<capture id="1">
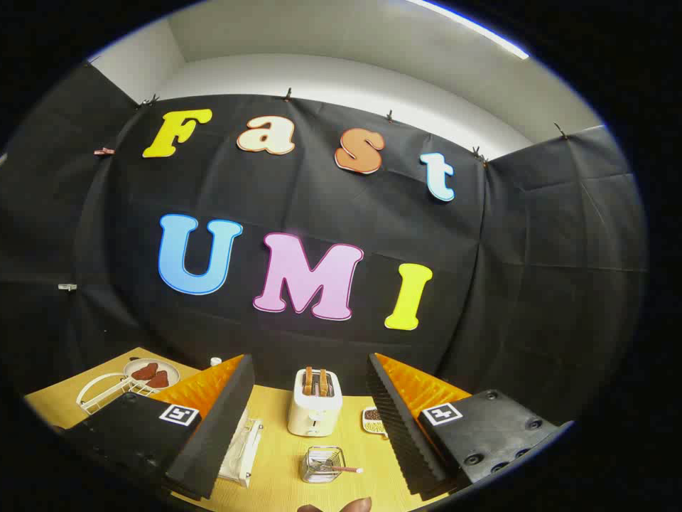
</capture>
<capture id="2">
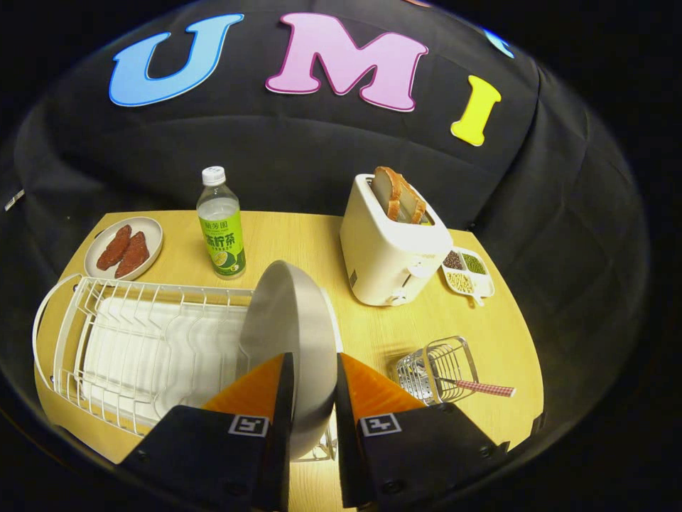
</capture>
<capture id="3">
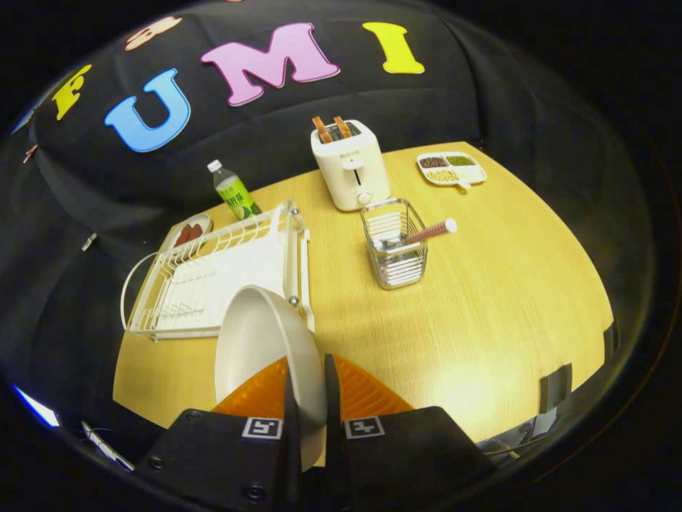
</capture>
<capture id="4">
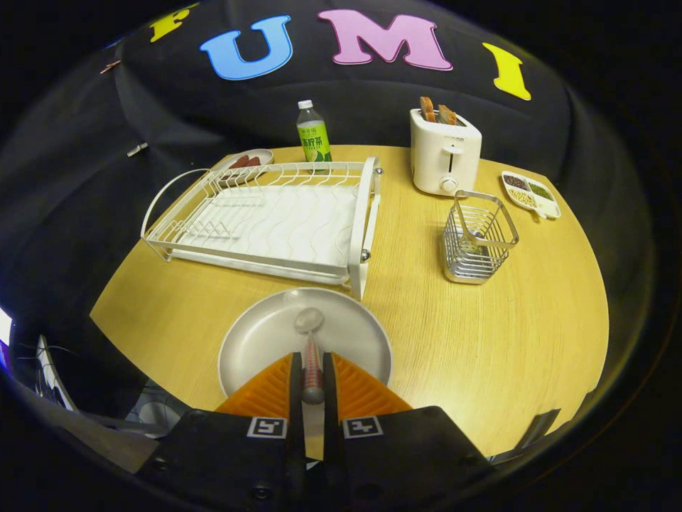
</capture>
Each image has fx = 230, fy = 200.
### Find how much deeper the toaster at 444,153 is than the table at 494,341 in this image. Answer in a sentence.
The toaster at 444,153 is farther by 0.12 m.

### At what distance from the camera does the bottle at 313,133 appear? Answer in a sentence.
The camera is 0.42 m from the bottle at 313,133.

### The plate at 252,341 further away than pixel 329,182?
no

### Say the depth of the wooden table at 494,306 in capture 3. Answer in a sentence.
The camera is 0.26 m from the wooden table at 494,306 in capture 3.

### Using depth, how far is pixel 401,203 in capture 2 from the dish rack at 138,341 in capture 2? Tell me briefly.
Around 0.49 m.

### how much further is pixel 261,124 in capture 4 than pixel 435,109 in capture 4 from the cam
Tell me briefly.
Roughly 0.13 m.

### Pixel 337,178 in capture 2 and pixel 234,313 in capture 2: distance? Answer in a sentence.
They're about 0.44 m apart.

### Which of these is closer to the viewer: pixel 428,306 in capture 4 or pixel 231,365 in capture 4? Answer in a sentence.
The nearer one is pixel 231,365 in capture 4.

